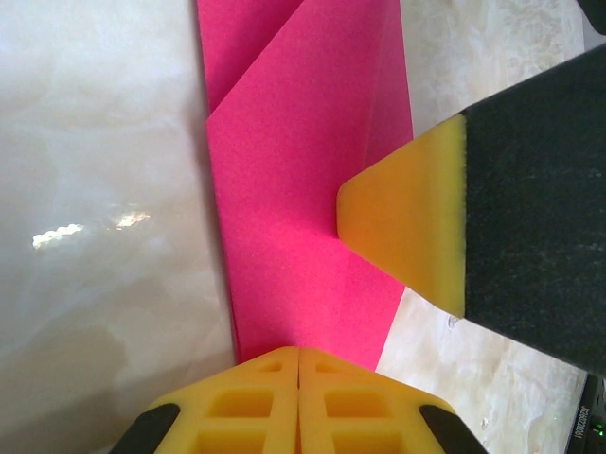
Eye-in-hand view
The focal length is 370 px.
- range the surface at (112, 329) to the surface at (66, 75): 0.05 m.
- the surface at (274, 158) distance to camera: 0.10 m.
- spatial distance the surface at (274, 158) to the surface at (297, 184): 0.01 m.
- distance from the surface at (141, 223) to the surface at (246, 102): 0.04 m.
- closer: the surface at (246, 102) or the surface at (112, 329): The surface at (112, 329).
- nearer item, the surface at (226, 358) vs the surface at (66, 75): The surface at (66, 75).
- foreground pick, the surface at (141, 223) vs the surface at (297, 184): The surface at (141, 223).
